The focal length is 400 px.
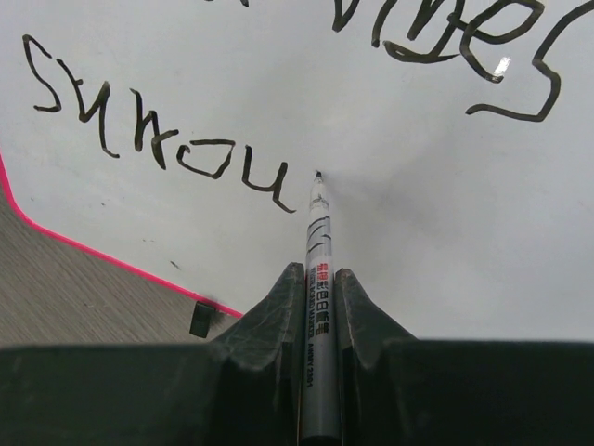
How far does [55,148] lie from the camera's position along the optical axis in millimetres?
249

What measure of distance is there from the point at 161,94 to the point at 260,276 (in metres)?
0.122

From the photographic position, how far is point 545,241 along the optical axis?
0.593ft

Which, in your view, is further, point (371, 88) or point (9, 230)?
point (9, 230)

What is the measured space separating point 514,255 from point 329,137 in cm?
10.8

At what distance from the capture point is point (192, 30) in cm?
17.7

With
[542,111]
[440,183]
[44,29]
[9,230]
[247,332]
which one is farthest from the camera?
[9,230]

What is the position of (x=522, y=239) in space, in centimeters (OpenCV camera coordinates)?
(10.8, 0.8, 18.4)

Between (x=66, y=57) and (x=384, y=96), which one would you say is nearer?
(x=384, y=96)

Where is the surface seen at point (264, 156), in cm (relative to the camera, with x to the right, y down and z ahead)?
(-1.6, -3.3, 20.4)

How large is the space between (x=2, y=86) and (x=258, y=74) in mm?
154

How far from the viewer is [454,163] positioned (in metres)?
0.173

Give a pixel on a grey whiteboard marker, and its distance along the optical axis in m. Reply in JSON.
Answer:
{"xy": [319, 280], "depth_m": 0.134}

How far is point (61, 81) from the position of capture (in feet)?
0.712

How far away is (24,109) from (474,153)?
243mm

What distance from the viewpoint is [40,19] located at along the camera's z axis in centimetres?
19.9

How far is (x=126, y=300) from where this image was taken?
32.5 centimetres

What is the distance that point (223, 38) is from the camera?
0.574 feet
